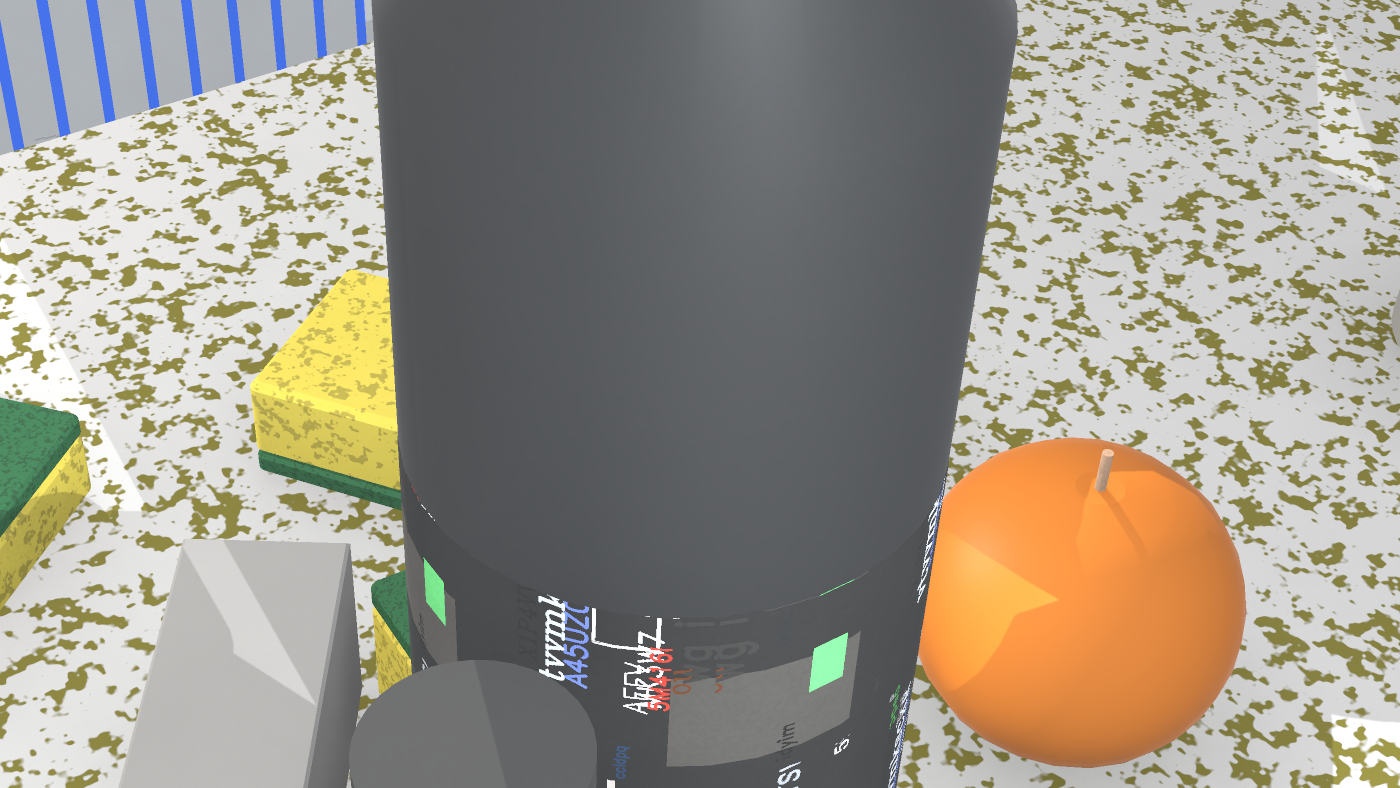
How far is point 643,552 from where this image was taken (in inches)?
11.65

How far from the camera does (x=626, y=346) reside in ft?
0.895

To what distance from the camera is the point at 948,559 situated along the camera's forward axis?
0.463 meters

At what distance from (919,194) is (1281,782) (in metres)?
0.268

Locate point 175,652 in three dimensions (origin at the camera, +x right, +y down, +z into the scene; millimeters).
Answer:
(-109, 54, 438)

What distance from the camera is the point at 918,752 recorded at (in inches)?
19.26

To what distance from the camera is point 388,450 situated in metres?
0.531

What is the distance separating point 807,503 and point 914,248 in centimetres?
4.1

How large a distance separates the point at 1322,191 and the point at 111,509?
389 millimetres

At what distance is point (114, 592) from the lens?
20.35 inches

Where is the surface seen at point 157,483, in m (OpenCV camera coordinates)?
(-0.141, 0.023, 0.548)

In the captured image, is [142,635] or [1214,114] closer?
[142,635]

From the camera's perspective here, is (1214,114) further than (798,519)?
Yes

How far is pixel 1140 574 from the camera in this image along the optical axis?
446 millimetres

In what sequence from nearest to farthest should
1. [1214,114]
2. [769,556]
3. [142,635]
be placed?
[769,556] < [142,635] < [1214,114]

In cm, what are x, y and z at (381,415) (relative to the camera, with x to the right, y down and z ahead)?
(-8.0, 0.5, 52.7)

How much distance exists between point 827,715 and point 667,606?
0.136ft

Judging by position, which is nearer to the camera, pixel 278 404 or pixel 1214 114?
pixel 278 404

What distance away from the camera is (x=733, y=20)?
25.1cm

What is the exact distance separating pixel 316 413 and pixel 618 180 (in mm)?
290

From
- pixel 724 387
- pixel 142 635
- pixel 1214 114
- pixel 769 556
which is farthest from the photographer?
pixel 1214 114

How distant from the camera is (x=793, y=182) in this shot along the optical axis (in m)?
0.258

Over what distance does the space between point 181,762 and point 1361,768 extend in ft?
0.879
